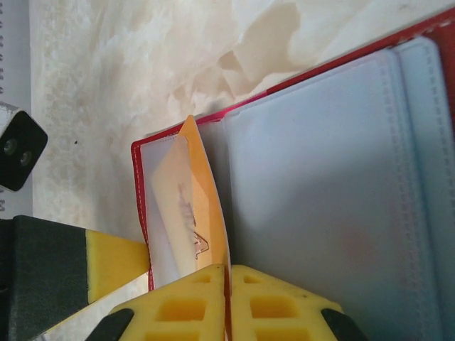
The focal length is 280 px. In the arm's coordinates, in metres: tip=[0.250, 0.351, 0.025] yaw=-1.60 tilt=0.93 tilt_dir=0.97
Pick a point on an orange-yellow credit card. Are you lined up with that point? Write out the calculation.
Orange-yellow credit card: at (207, 186)
Spot straight below the gripper: (256, 269)
Offset right in the picture ≈ -0.016 m
Offset up in the picture ≈ 0.030 m
Picture right, in the arm's axes = (cos(yaw), sin(yaw)) = (cos(-1.60), sin(-1.60)) = (-0.029, -1.000)
Picture up, in the arm's axes = (-sin(yaw), cos(yaw)) = (1.000, -0.029)
Move = offset right × picture right + offset up × picture up = -0.016 × (-0.029, -1.000) + 0.030 × (1.000, -0.029) = (0.030, 0.015) m
Goal = tip + move = (0.250, 0.351) + (0.030, 0.015) = (0.280, 0.366) m
Length of the move = √(0.030² + 0.015²) = 0.034 m
Lined up (within 0.02 m)? 0.034 ≥ 0.02, so no
